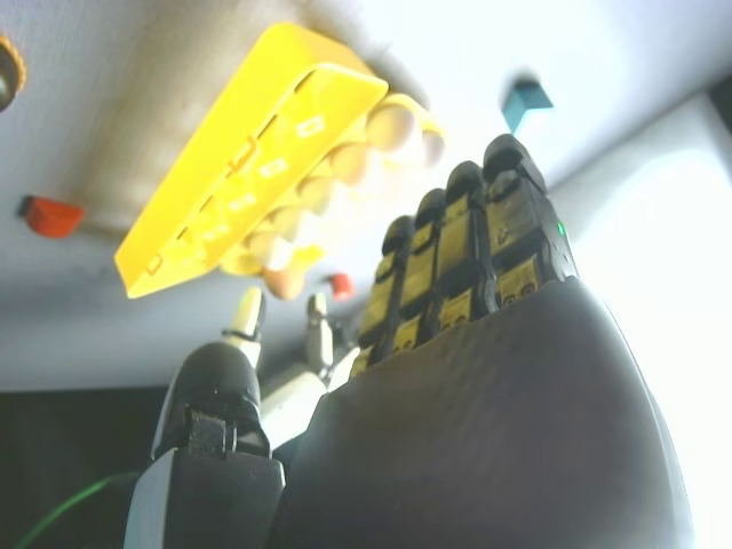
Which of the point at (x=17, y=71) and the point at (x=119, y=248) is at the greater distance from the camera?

the point at (x=119, y=248)

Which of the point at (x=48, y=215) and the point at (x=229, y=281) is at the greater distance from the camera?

the point at (x=229, y=281)

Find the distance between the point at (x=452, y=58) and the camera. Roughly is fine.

10 inches

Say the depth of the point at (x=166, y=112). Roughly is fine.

9 inches

